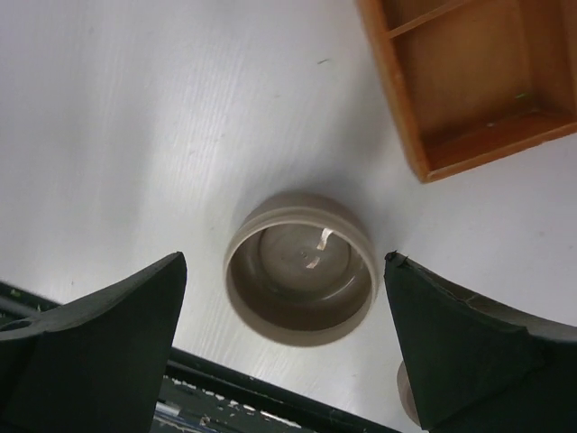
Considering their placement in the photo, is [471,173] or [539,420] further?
[471,173]

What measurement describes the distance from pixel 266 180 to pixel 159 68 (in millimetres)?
112

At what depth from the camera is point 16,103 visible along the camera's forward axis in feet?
0.902

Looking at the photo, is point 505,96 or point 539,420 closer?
point 539,420

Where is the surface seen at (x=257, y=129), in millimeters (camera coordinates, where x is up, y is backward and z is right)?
(65, -261, -23)

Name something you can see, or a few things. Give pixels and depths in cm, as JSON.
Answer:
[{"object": "lunch box", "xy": [299, 267], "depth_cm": 30.0}]

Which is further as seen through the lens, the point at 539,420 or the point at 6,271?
the point at 6,271

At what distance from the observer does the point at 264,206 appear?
271 mm

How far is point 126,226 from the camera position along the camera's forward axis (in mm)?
310

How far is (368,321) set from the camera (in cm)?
32.0

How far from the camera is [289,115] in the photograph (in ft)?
0.832

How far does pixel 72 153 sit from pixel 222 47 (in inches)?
6.08

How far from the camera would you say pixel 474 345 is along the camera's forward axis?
78 mm

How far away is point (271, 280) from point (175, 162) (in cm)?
12.7

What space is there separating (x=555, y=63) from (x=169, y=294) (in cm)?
23.5

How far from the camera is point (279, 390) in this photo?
378mm

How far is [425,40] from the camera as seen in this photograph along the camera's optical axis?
222 millimetres

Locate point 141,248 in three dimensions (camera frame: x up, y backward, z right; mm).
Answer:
(-28, -318, -133)
